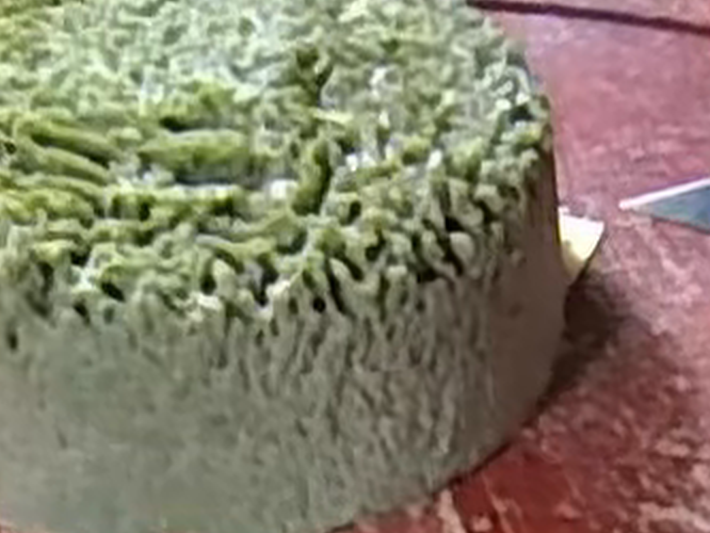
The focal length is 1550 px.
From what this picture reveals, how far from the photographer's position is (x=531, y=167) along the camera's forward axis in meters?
0.22

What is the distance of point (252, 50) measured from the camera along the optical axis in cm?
22.9

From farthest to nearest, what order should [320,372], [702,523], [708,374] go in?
[708,374] > [702,523] > [320,372]

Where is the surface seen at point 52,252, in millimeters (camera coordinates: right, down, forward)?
(-39, -2, 198)

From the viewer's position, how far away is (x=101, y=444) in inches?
8.04

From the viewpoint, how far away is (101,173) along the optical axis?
0.21 meters

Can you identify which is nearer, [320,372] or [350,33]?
[320,372]

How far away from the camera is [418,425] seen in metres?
0.21

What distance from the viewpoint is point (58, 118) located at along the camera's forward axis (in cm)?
21.6

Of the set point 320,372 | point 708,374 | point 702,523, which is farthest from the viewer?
point 708,374

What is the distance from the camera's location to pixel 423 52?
23.7 centimetres

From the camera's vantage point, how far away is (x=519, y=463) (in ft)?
0.75

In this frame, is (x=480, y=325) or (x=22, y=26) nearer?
(x=480, y=325)

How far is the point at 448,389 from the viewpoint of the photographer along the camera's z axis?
21.5cm

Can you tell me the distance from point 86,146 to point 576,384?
8.5 centimetres

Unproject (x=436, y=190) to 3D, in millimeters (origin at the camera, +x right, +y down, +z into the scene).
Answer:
(11, -10, 209)

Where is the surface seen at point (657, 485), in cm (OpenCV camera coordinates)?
(4.4, 3.2, 22.9)

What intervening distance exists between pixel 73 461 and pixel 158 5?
7.6 centimetres

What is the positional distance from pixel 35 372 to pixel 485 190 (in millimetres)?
65

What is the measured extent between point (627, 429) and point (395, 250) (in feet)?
0.18

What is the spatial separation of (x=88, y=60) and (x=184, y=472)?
0.06 meters
